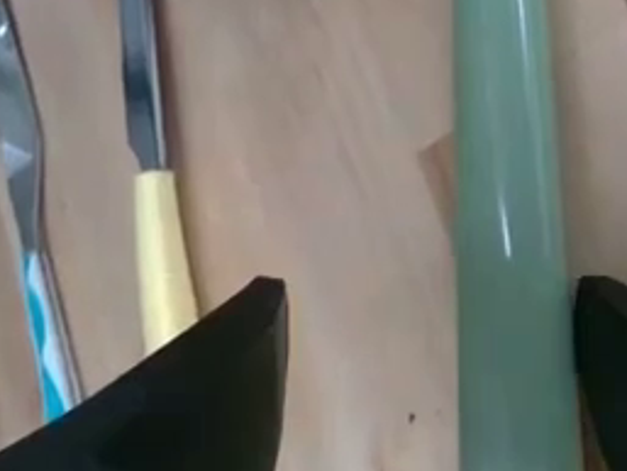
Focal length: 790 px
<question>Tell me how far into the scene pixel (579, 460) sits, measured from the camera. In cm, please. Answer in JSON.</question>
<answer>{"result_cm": 10.4}</answer>
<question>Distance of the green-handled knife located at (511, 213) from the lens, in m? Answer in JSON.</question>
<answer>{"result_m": 0.103}</answer>
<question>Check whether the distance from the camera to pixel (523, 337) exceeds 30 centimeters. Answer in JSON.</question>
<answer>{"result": false}</answer>
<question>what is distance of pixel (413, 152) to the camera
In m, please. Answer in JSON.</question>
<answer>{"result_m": 0.132}</answer>
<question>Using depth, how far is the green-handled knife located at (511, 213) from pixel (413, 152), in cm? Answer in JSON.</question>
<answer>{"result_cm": 3.3}</answer>
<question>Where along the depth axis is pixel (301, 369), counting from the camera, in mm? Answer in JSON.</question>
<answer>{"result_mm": 163}</answer>
